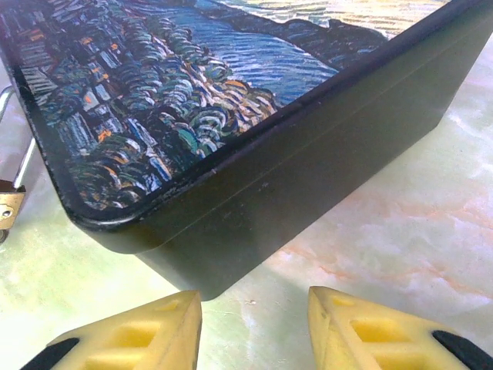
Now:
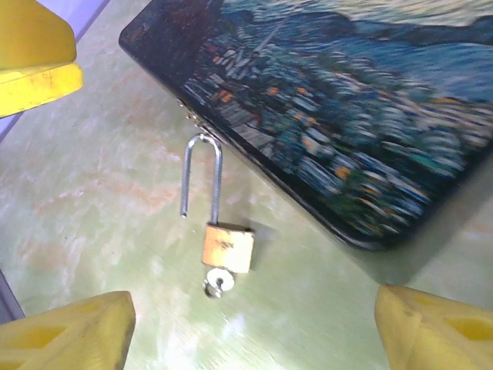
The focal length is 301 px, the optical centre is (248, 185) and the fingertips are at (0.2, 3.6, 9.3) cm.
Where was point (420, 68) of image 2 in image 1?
[229, 49]
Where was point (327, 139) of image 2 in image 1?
[109, 99]
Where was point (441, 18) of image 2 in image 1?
[267, 12]
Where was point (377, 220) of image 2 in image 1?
[109, 192]
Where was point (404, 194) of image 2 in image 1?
[151, 168]
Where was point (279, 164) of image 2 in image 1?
[46, 116]
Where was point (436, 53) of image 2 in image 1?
[249, 40]
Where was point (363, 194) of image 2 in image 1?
[112, 163]
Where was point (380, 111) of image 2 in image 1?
[173, 81]
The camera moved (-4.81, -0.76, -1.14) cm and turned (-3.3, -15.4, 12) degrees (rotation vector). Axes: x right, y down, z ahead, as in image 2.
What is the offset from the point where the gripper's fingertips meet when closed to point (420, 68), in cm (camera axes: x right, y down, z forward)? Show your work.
Same point in image 1: (229, 49)
Lens distortion: small
Corrected for the turn = (229, 49) rotated by (3.3, 15.4, -12) degrees = (280, 25)
Shift in x = 280 - 420 = -140 px
Pixels from centre = 280 - 248 = 32 px
Depth = (focal length * move right - pixels from centre * move ahead) / shift = (301 * (-4.81) - 32 * (-1.14)) / (-140) = (-1447.81 - (-36.48)) / (-140) = -1411.33 / (-140) = 10.1 cm
Right of the camera = (x - centre x) * depth / focal length = (420 - 248) * 10.1 / 301 = 5.8 cm
Down from the camera = (y - centre y) * depth / focal length = (68 - 185) * 10.1 / 301 = -3.9 cm
From the fingertips = (right, down, depth) - fingertips = (5.8, -3.9, 10.1) - (0.2, 3.6, 9.3) = (5.6, -7.5, 0.8) cm
Would the fingertips close on that exact spot? no
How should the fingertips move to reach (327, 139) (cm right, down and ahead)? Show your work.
Same point in image 1: (109, 99)
Lens distortion: small
Corrected for the turn = (109, 99) rotated by (3.3, 15.4, -12) degrees = (181, 109)
Shift in x = 181 - 327 = -146 px
Pixels from centre = 181 - 248 = -67 px
Depth = (focal length * move right - pixels from centre * move ahead) / shift = (301 * (-4.81) - (-67) * (-1.14)) / (-146) = (-1447.81 - 76.38) / (-146) = -1524.19 / (-146) = 10.4 cm
Right of the camera = (x - centre x) * depth / focal length = (327 - 248) * 10.4 / 301 = 2.7 cm
Down from the camera = (y - centre y) * depth / focal length = (139 - 185) * 10.4 / 301 = -1.6 cm
From the fingertips = (right, down, depth) - fingertips = (2.7, -1.6, 10.4) - (0.2, 3.6, 9.3) = (2.5, -5.2, 1.1) cm
Would the fingertips close on that exact spot? no
